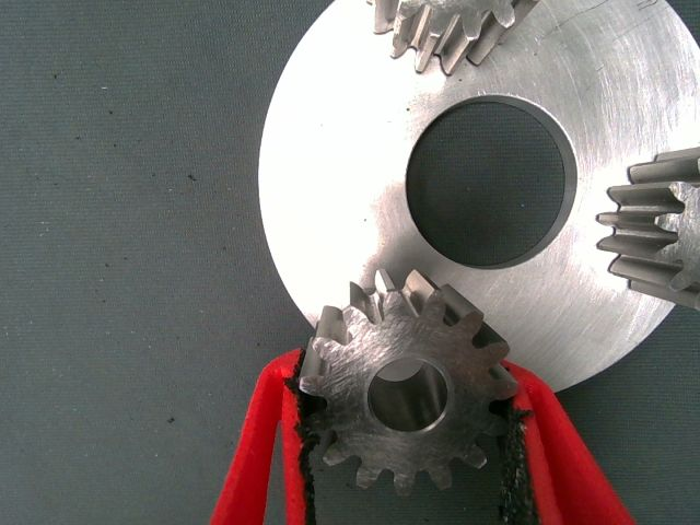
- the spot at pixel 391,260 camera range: 12.6 cm
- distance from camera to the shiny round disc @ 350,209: 12.4 cm
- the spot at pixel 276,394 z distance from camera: 8.2 cm
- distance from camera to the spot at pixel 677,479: 14.2 cm
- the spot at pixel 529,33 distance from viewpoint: 11.6 cm
